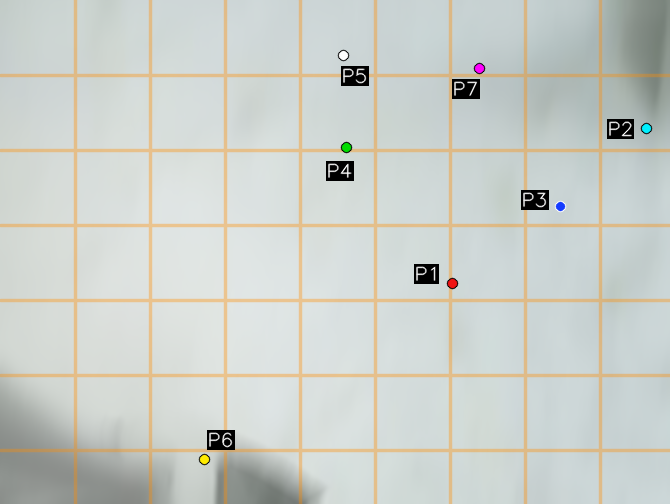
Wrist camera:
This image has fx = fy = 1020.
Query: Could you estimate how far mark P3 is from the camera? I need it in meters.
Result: 0.19
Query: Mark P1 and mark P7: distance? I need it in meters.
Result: 0.04
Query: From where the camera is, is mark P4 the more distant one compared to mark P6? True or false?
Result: True
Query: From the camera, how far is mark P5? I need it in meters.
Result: 0.20
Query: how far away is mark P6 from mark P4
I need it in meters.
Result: 0.09
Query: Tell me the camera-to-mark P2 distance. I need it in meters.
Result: 0.20
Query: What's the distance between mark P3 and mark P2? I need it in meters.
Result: 0.02
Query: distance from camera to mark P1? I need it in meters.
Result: 0.19
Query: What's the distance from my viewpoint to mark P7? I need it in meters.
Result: 0.20
